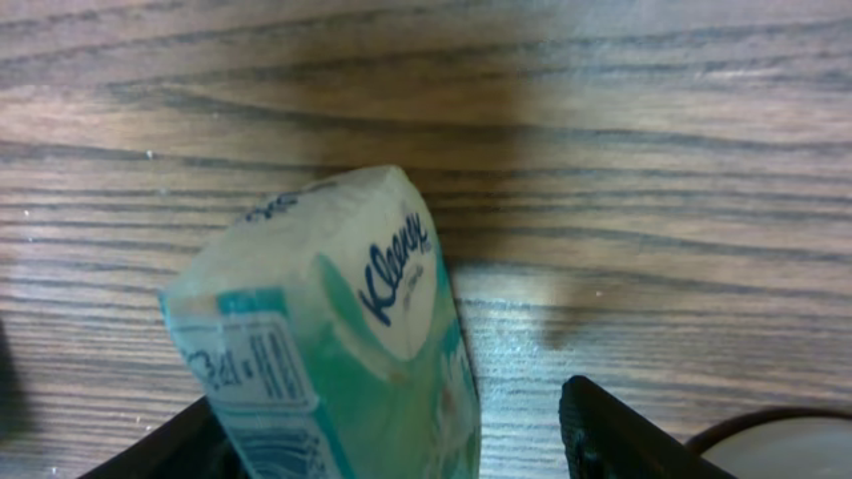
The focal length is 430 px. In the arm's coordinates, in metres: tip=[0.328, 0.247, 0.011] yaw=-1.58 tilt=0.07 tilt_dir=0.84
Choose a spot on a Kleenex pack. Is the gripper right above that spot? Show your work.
Kleenex pack: at (309, 308)
Going straight down, the gripper lands at: (421, 395)
Gap right in the picture ≈ -0.013 m
Gap up in the picture ≈ 0.039 m
Picture right, in the arm's axes = (cos(yaw), sin(yaw)) = (cos(-1.58), sin(-1.58)) = (-0.009, -1.000)
Picture up, in the arm's axes = (-sin(yaw), cos(yaw)) = (1.000, -0.009)
Move = gap right × picture right + gap up × picture up = -0.013 × (-0.009, -1.000) + 0.039 × (1.000, -0.009) = (0.039, 0.013) m
New position = tip + move = (0.328, 0.247) + (0.039, 0.013) = (0.367, 0.260) m
Length of the move = √(0.039² + 0.013²) = 0.041 m
Lined up (within 0.02 m)? 0.041 ≥ 0.02, so no
